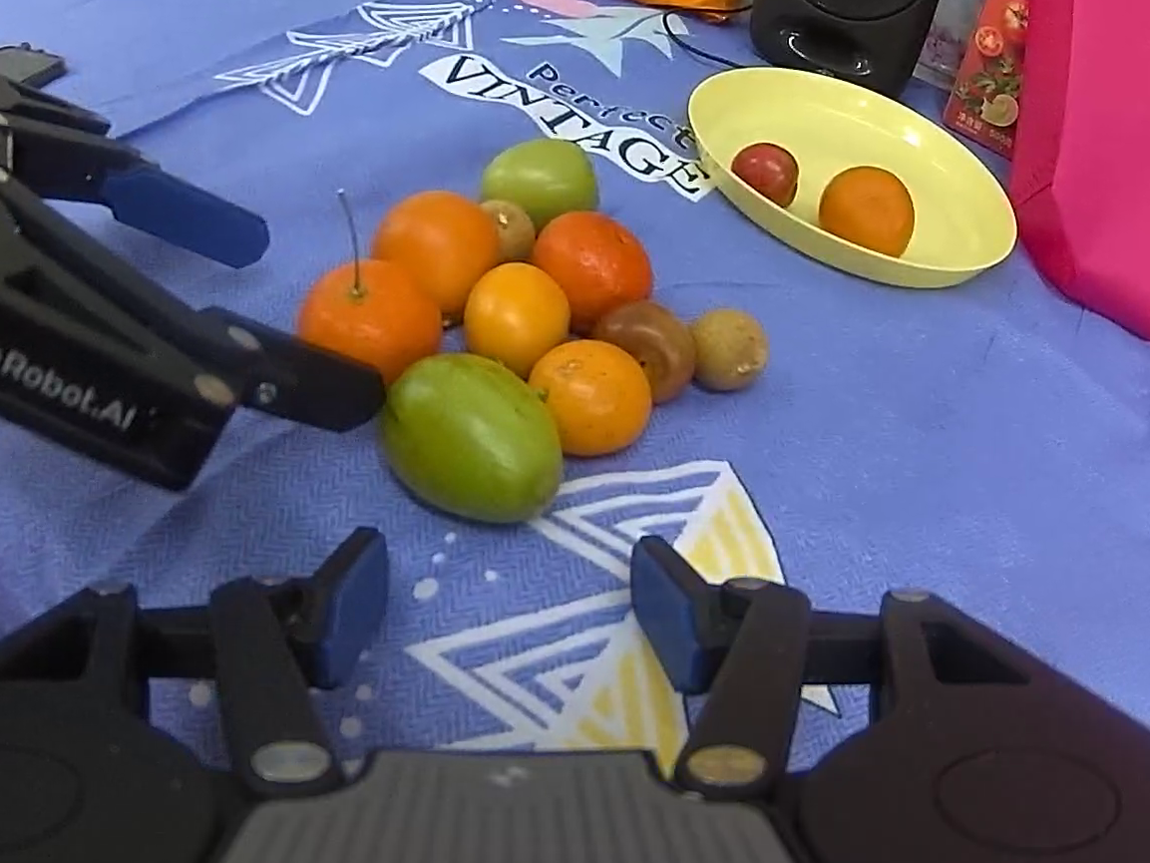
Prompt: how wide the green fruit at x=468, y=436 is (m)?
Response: Roughly 0.046 m.

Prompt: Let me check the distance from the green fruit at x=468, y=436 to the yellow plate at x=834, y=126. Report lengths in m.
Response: Roughly 0.346 m.

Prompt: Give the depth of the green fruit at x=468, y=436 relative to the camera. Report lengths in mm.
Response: Roughly 173 mm.

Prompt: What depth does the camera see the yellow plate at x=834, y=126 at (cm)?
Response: Roughly 39.7 cm.

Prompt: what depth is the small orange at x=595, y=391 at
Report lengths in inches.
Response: Roughly 7.7 in.

